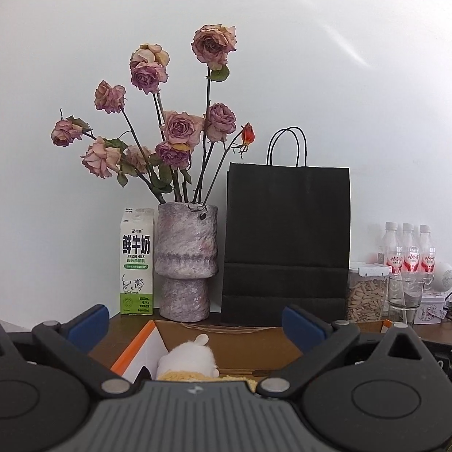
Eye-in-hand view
What size is the milk carton at (136, 257) along its longest edge? I need it in centimetres.
22.8

what depth is the milk carton at (136, 257) at
I need it in centimetres.
56.2

Find the depth of the black paper bag at (288, 216). I need it in centimetres.
50.5

